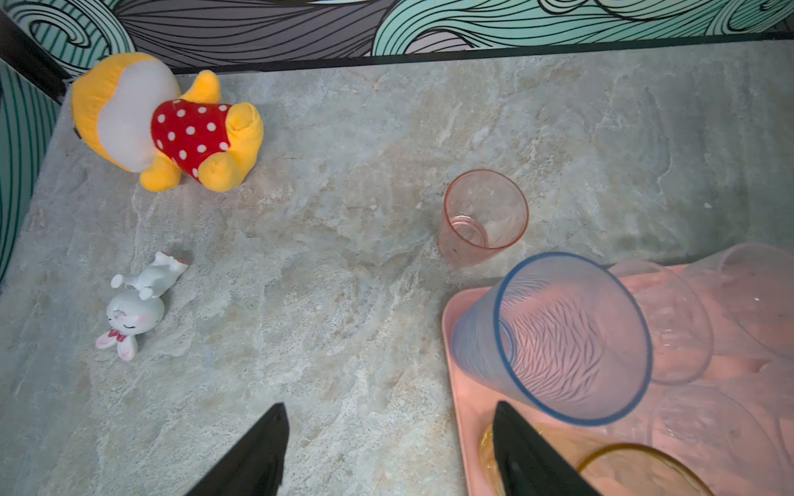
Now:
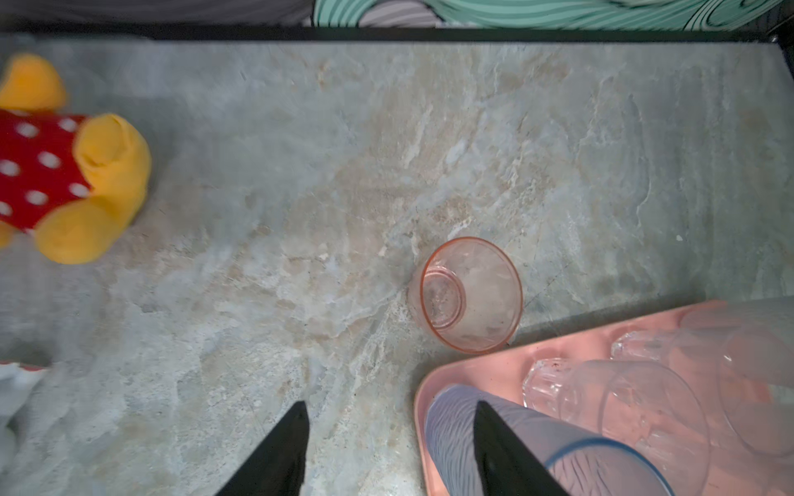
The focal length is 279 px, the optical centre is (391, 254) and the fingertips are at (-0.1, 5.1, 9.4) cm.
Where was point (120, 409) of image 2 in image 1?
[226, 300]
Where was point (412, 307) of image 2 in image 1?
[442, 248]
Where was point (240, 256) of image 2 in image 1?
[313, 204]
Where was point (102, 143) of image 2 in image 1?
[240, 117]
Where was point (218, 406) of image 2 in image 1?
[291, 305]
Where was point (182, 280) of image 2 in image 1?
[273, 218]
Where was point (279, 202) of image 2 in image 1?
[342, 169]
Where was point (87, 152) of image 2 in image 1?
[231, 122]
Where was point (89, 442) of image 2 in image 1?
[205, 319]
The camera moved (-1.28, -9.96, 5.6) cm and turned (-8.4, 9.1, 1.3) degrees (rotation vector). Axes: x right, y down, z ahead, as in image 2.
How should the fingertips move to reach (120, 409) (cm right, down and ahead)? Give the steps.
In image 1: (226, 300)
Lens distortion: small
Corrected for the turn = (226, 300) rotated by (8.4, -9.1, -1.3) degrees = (163, 266)
Shift in y = 266 − 409 = -143 px
Pixels from centre = 266 − 254 = 12 px
Depth = (focal length × move down − pixels from centre × move ahead) ÷ shift = (279 × (-9.96) − 12 × 5.6) ÷ (-143) = (-2778.84 − 67.2) ÷ (-143) = -2846.04 ÷ (-143) = 19.9 cm
Right of the camera ≈ -19.4 cm
Down from the camera ≈ 10.4 cm
From the fingertips = (right, down, depth) − fingertips = (-19.4, 10.4, 19.9) − (-0.1, 5.1, 9.4) = (-19.3, 5.3, 10.5) cm
Between the fingers? no
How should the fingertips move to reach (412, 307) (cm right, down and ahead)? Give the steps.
In image 1: (442, 248)
Lens distortion: small
Corrected for the turn = (442, 248) rotated by (8.4, -9.1, -1.3) degrees = (397, 206)
Shift in y = 206 − 307 = -101 px
Pixels from centre = 206 − 254 = -48 px
Depth = (focal length × move down − pixels from centre × move ahead) ÷ shift = (279 × (-9.96) − (-48) × 5.6) ÷ (-101) = (-2778.84 − (-268.8)) ÷ (-101) = -2510.04 ÷ (-101) = 24.9 cm
Right of the camera ≈ 1.9 cm
Down from the camera ≈ 4.4 cm
From the fingertips = (right, down, depth) − fingertips = (1.9, 4.4, 24.9) − (-0.1, 5.1, 9.4) = (2.0, -0.7, 15.5) cm
Between the fingers? no
